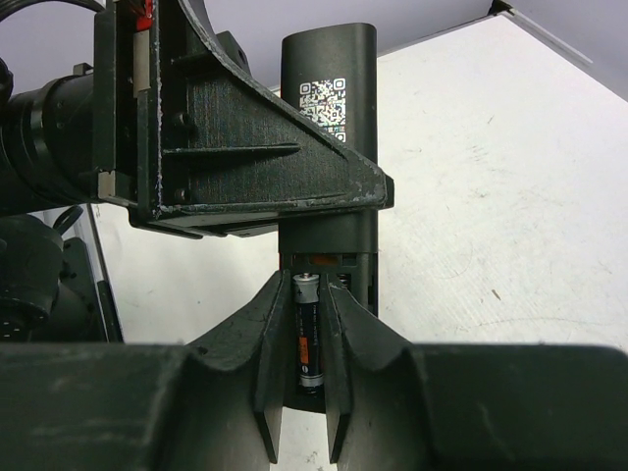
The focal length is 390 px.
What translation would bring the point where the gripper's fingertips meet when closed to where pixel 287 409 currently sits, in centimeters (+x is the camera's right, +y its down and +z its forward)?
(-1.9, 13.2, 18.2)

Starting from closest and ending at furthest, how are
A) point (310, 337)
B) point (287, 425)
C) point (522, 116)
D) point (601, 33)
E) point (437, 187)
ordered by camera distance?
1. point (310, 337)
2. point (287, 425)
3. point (437, 187)
4. point (522, 116)
5. point (601, 33)

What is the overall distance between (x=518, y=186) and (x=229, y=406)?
1.583ft

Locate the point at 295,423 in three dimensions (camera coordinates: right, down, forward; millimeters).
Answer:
(-14, 160, 326)

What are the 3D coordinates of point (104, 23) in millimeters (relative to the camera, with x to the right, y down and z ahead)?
(-79, -80, 145)

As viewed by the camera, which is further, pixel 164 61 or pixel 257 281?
pixel 257 281

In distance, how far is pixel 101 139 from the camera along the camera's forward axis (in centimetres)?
13.7

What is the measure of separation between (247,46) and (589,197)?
0.482m

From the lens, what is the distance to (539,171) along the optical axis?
1.525 ft

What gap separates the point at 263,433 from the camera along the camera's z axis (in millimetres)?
75

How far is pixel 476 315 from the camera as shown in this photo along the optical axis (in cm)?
37.1

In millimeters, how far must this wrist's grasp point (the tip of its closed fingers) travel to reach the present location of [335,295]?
34

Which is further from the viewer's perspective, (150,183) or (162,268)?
(162,268)

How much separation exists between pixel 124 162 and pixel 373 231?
3.75 inches

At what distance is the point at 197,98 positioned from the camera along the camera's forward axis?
15.1 cm

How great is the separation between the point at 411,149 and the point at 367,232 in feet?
1.226

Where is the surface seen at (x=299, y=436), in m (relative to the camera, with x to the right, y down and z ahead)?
(-0.010, 0.168, 0.320)

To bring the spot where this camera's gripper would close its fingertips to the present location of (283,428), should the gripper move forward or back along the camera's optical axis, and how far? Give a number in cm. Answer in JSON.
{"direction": "forward", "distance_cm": 17.5}

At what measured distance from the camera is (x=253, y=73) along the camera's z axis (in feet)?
1.919

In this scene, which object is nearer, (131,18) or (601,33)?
(131,18)

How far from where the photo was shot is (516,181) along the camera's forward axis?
18.01 inches

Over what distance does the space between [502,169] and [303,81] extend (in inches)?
15.65

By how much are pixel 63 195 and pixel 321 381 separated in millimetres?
144

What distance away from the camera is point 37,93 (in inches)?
6.74

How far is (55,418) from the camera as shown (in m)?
0.030

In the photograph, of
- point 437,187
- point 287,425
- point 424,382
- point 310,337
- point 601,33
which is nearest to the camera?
point 424,382

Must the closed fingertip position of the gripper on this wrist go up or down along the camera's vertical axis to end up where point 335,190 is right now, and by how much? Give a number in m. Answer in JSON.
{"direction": "up", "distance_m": 0.034}
